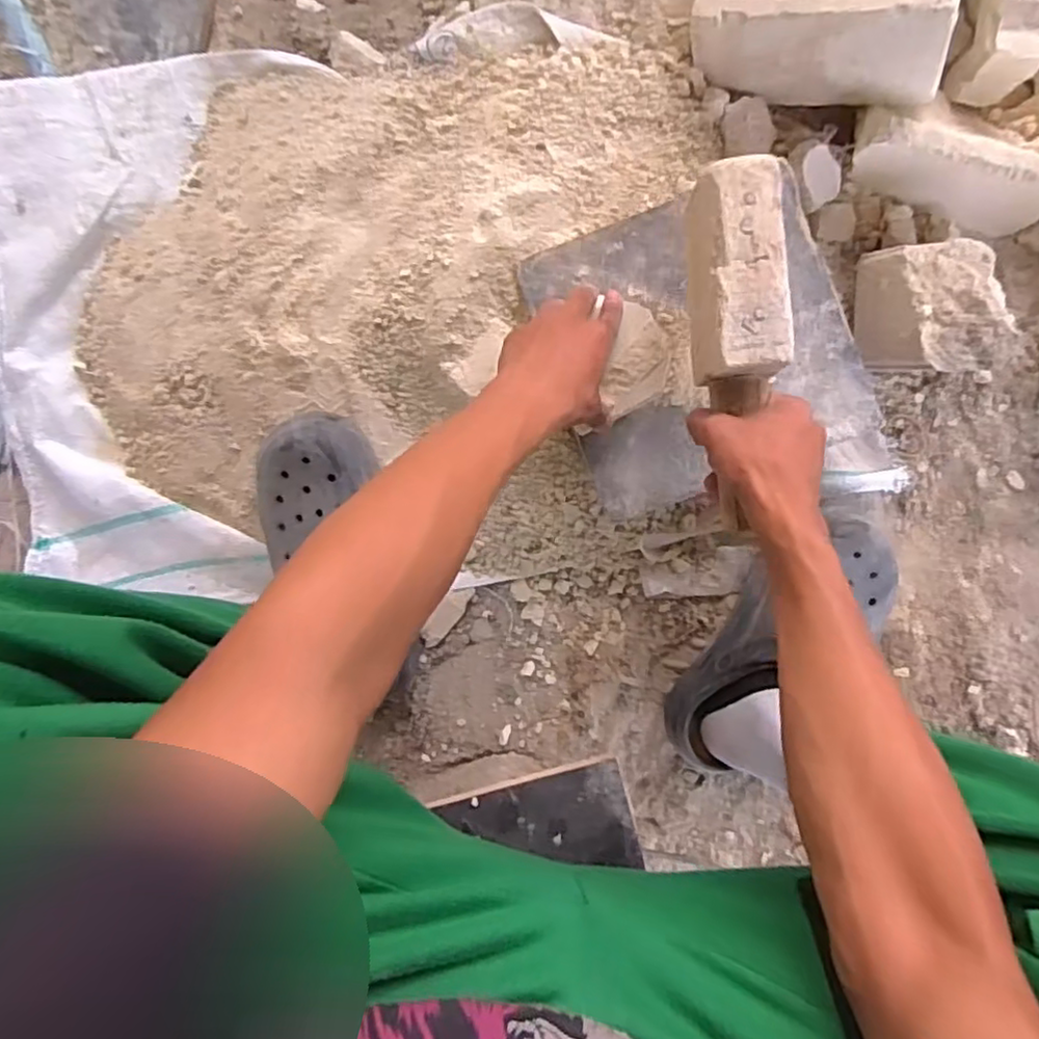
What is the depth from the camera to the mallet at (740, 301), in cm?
48.1
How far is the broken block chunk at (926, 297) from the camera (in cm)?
60.3
